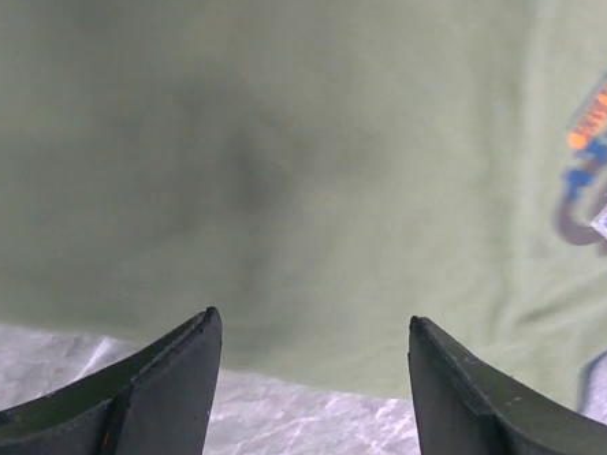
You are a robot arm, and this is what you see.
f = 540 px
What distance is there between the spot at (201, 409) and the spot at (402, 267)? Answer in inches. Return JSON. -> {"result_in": 5.6}
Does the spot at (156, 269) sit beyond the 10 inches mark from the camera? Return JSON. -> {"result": false}
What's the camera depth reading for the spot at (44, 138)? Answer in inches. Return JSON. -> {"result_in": 5.9}
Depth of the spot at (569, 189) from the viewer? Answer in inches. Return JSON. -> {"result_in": 11.3}
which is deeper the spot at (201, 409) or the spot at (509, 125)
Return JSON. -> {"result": "spot at (509, 125)"}
